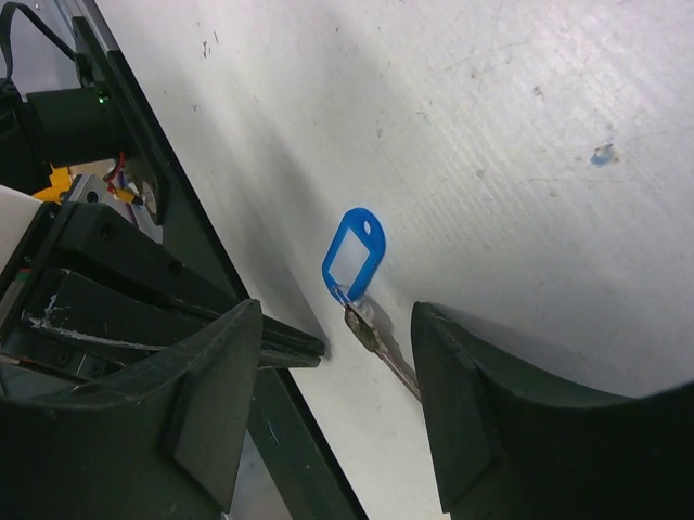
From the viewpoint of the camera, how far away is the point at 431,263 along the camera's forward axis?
0.464ft

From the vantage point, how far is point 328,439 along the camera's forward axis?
0.256m

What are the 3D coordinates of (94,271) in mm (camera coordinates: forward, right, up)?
(165, -97, -5)

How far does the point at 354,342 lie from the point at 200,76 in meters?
0.169

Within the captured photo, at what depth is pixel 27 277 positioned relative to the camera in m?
0.151

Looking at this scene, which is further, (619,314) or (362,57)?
(362,57)

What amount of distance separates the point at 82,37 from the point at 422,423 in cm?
42.4

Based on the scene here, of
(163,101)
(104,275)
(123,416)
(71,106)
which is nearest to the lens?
(123,416)

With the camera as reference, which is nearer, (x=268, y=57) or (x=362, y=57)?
(x=362, y=57)

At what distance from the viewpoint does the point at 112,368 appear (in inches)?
7.41

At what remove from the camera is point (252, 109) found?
0.663 feet

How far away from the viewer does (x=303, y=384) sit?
0.260 metres

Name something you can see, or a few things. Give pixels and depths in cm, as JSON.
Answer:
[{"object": "key", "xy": [376, 340], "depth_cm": 17.5}, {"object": "tag", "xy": [357, 255], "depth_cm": 17.3}]

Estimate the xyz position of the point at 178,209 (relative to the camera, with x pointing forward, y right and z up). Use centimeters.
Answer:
(34.3, -13.4, 3.9)

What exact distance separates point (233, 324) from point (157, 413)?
53mm

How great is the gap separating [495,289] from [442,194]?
1.26 inches

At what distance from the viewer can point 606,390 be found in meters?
0.107

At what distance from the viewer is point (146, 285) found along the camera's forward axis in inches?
6.91
